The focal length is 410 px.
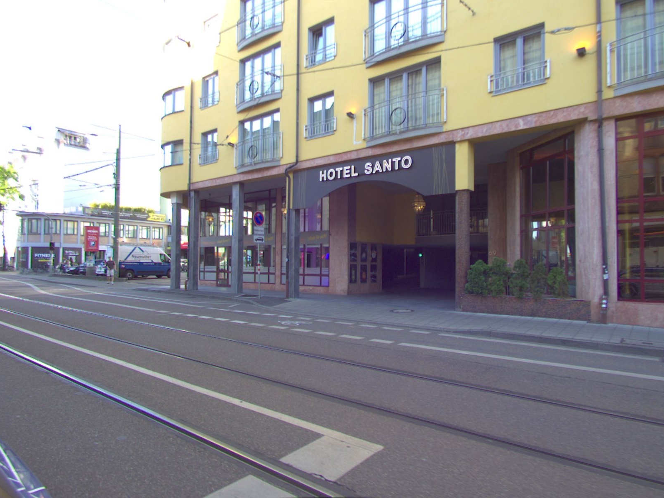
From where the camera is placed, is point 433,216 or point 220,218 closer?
point 433,216

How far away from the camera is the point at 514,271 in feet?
37.1

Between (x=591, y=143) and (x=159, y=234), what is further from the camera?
(x=159, y=234)

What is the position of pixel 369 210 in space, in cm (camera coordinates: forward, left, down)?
(1968, -180, -179)

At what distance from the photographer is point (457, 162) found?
483 inches

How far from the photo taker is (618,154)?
1000 centimetres

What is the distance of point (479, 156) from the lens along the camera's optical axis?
14084 millimetres

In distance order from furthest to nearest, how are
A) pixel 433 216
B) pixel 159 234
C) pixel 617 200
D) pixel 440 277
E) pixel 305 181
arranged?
pixel 159 234
pixel 440 277
pixel 433 216
pixel 305 181
pixel 617 200

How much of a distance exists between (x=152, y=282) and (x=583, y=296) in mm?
29987

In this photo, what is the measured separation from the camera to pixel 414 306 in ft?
47.4

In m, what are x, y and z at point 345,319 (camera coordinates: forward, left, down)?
(11.83, -0.38, 1.96)

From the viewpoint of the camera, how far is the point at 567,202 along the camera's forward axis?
439 inches

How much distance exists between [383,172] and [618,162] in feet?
21.1

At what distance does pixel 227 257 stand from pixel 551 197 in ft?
53.8

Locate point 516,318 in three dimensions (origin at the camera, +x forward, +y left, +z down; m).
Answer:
(11.05, -4.93, 1.81)

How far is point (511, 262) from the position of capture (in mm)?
13343

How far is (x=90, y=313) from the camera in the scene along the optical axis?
1312 cm

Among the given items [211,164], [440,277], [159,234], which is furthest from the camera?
[159,234]

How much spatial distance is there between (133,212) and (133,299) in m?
40.0

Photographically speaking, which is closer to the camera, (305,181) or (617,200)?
(617,200)

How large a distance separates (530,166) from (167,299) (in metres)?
16.3

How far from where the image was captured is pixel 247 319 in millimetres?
11890

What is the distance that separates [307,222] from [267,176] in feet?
11.3
